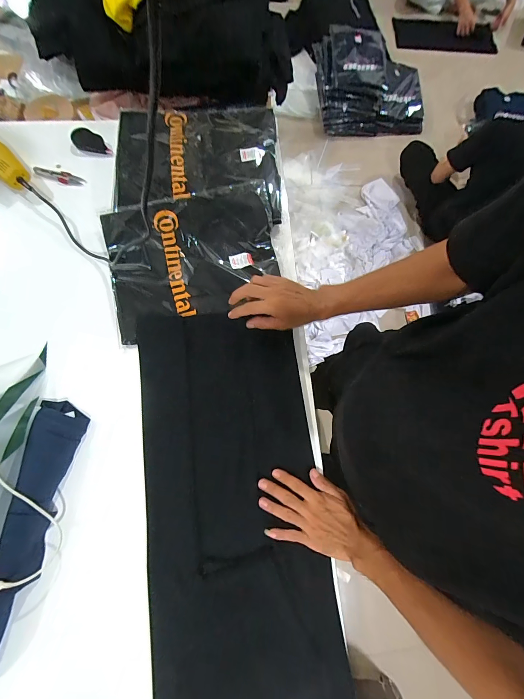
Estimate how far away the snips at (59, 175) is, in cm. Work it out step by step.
Opposite edges: (32, 169), (85, 184)
Physical size ≈ 11.6 cm
Apparent size = sqrt((85 - 32)^2 + (184 - 169)^2) = 55 px
Focal length ≈ 310 px
Distance from the camera = focal length * physical size / apparent size = 310 * 11.6 / 55 = 65.4 cm
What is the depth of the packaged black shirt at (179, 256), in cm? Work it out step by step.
Opposite edges: (112, 280), (274, 249)
Physical size ≈ 32.4 cm
Apparent size = sqrt((274 - 112)^2 + (280 - 249)^2) = 165 px
Distance from the camera = focal length * physical size / apparent size = 310 * 32.4 / 165 = 60.9 cm
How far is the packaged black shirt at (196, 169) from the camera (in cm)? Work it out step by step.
Opposite edges: (115, 166), (279, 166)
Physical size ≈ 34.6 cm
Apparent size = 279 - 115 = 164 px
Distance from the camera = focal length * physical size / apparent size = 310 * 34.6 / 164 = 65.4 cm
